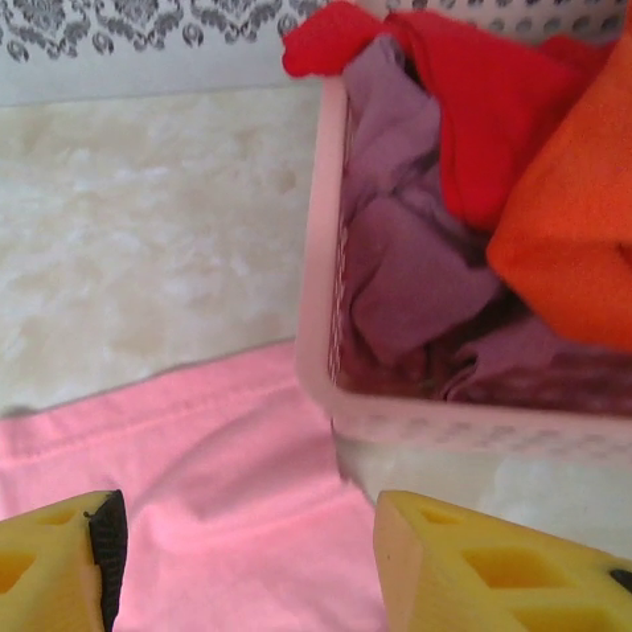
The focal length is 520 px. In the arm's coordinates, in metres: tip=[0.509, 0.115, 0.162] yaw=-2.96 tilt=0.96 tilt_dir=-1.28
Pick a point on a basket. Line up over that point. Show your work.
Basket: pixel (315, 302)
Going straight down, the gripper lands at: (302, 565)
Offset right in the image ≈ 0.014 m
Offset up in the image ≈ 0.079 m
Image right, in the arm's axes = (cos(yaw), sin(yaw)) = (cos(-2.96), sin(-2.96)) = (-0.984, -0.181)
Image up, in the arm's axes = (-sin(yaw), cos(yaw)) = (0.181, -0.984)
Move = offset right · image right + offset up · image up = 0.014 · (-0.984, -0.181) + 0.079 · (0.181, -0.984) = (0.001, -0.080) m
Goal = tip + move = (0.509, 0.115) + (0.001, -0.080) = (0.510, 0.035) m
Distance to move = √(0.001² + (-0.080)²) = 0.080 m
Lined up before moving (within 0.02 m)? 0.080 ≥ 0.02, so no
